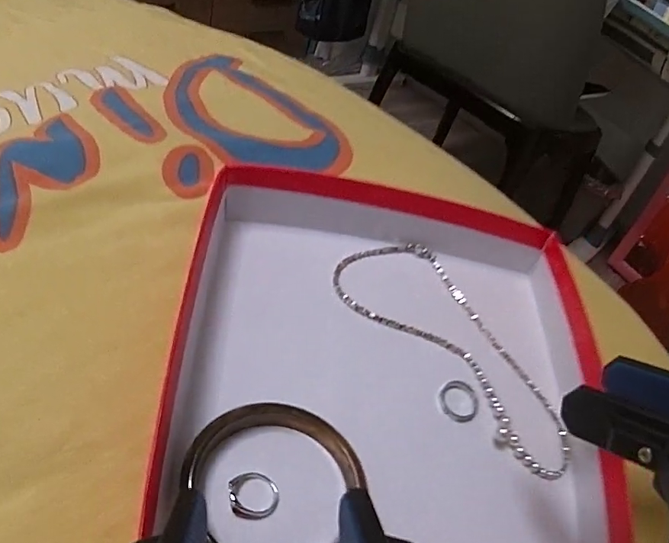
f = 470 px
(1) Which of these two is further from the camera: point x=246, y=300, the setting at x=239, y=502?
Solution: point x=246, y=300
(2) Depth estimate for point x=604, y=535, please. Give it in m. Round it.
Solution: approx. 0.17 m
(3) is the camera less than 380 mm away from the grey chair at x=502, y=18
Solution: no
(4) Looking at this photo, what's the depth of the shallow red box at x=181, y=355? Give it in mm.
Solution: approx. 174 mm
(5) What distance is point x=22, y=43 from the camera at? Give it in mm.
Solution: approx. 474 mm
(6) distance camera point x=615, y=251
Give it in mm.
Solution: approx. 1344 mm
